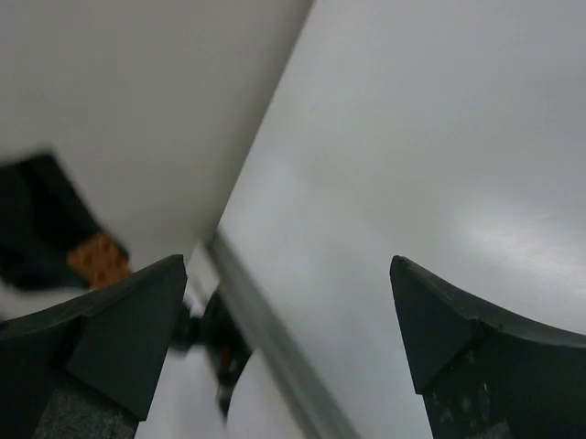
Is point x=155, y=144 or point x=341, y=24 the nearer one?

Point x=155, y=144 and point x=341, y=24 differ in depth, and the closer of them is point x=341, y=24.

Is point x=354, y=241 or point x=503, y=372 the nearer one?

Point x=354, y=241 and point x=503, y=372 differ in depth, and the closer of them is point x=503, y=372.

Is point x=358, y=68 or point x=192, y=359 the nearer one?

Point x=358, y=68 and point x=192, y=359 differ in depth, and the closer of them is point x=358, y=68.

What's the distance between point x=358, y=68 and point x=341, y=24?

The real-world distance between point x=358, y=68 and point x=341, y=24 is approximately 0.135 m.

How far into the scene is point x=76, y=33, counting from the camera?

In camera coordinates, point x=76, y=33 has a depth of 0.653 m.

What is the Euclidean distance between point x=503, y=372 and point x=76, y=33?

Point x=76, y=33 lies at a distance from point x=503, y=372 of about 0.826 m.

